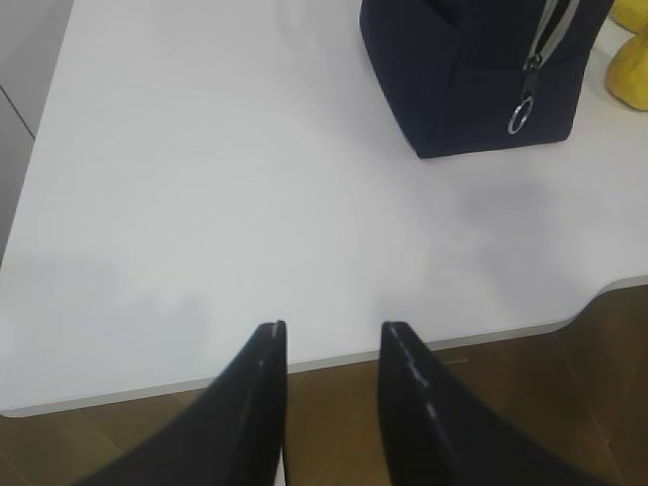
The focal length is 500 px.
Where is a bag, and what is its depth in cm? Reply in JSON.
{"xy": [478, 75], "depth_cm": 37.5}
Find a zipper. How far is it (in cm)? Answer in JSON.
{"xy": [539, 56], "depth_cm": 37.0}
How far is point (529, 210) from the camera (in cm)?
42.2
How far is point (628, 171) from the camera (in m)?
0.45
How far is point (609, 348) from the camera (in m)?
1.07
